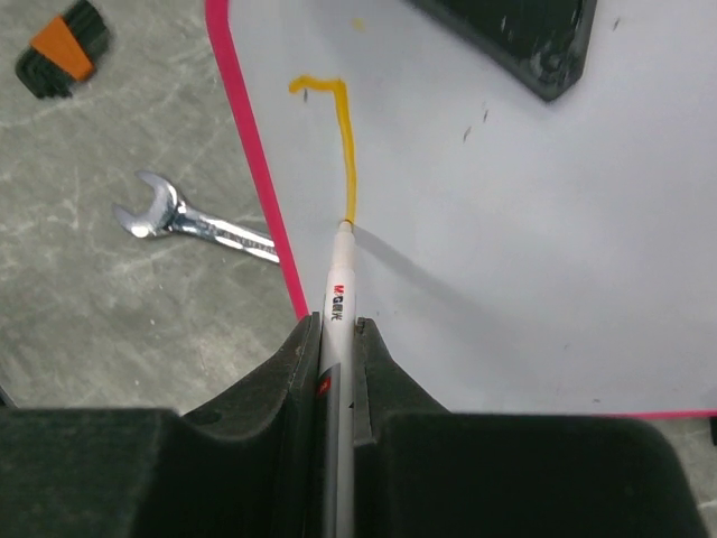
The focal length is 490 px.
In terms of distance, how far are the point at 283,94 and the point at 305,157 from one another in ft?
0.076

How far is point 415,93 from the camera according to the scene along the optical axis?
14.7cm

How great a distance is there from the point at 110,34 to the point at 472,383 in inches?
14.12

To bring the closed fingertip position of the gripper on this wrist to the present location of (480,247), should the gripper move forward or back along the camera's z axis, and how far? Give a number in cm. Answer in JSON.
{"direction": "forward", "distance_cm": 5.1}

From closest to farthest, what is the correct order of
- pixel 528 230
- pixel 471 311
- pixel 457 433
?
pixel 457 433, pixel 528 230, pixel 471 311

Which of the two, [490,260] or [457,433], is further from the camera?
[490,260]

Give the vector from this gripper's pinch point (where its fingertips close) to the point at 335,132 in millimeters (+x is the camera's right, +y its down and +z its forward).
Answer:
(-2, -62, 7)

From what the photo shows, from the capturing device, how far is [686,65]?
0.141m

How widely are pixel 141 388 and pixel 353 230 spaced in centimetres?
24.4

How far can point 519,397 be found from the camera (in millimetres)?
282

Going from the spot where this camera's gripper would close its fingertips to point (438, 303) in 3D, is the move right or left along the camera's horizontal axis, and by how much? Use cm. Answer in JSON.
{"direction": "right", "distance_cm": 4.2}

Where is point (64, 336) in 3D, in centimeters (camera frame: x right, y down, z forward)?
(-21.5, 5.0, 35.3)

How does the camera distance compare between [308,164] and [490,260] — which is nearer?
[308,164]

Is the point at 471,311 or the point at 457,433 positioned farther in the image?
the point at 471,311

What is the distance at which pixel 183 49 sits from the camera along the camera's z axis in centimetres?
35.8

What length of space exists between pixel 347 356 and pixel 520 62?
92mm

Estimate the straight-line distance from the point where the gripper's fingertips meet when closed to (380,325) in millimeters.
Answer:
82

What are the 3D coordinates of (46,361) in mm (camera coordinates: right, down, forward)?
(-229, 68, 353)

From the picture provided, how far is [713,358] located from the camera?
26.1 cm

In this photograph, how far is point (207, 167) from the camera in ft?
1.155

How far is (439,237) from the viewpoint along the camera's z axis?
0.194 meters

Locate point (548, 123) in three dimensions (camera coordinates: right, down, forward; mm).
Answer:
(61, -47, 155)

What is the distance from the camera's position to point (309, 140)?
159mm

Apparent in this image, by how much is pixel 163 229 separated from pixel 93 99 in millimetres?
115

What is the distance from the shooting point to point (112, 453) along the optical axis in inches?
1.28

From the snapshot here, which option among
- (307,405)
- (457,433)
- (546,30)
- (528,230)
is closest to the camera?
(457,433)

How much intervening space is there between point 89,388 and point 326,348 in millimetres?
311
